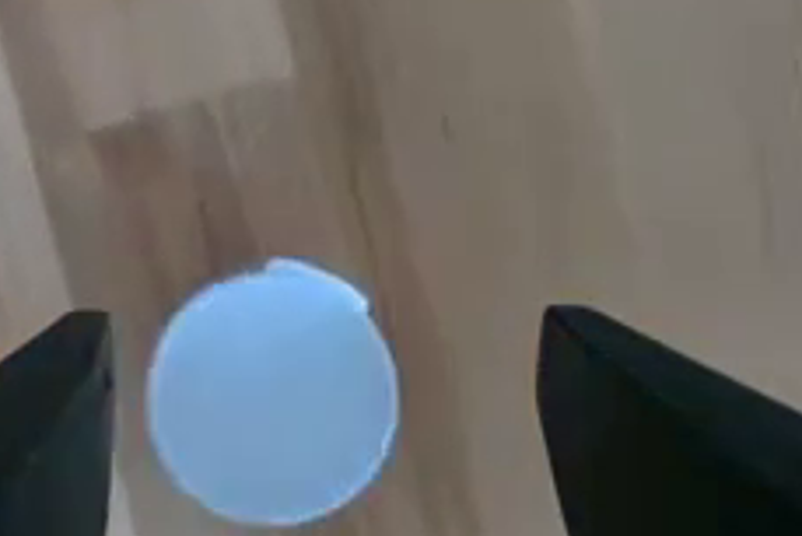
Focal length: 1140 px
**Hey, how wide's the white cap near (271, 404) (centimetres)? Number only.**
2.6

